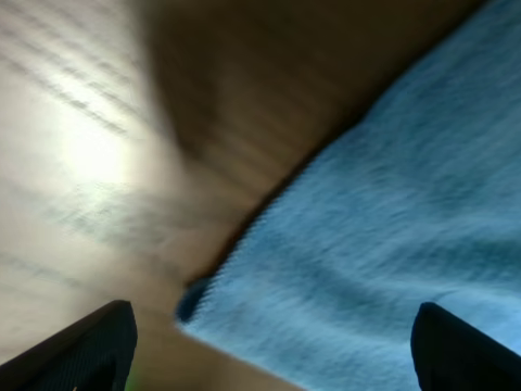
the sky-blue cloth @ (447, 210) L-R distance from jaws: Right by 8.4 cm.
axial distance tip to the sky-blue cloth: 7.5 cm.
